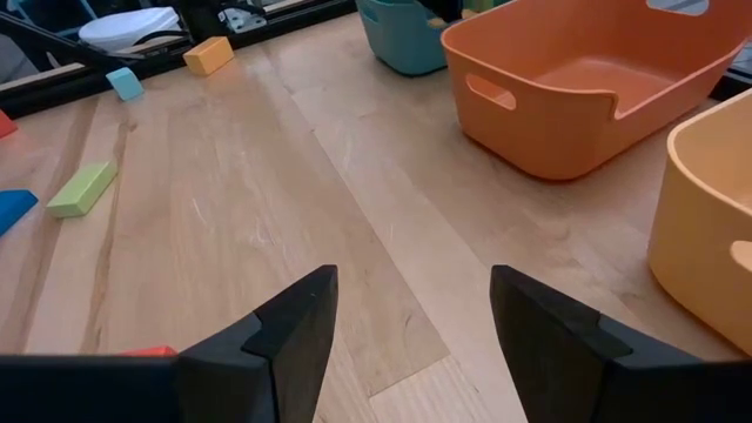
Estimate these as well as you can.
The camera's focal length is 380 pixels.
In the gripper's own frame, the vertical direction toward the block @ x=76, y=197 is down.
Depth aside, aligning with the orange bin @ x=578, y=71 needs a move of 7.2 inches right and 2.2 inches up.
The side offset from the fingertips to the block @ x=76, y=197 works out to 10.8 inches left.
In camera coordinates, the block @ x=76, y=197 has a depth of 13.0 inches.
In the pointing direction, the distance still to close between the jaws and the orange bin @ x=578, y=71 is 11.7 inches.
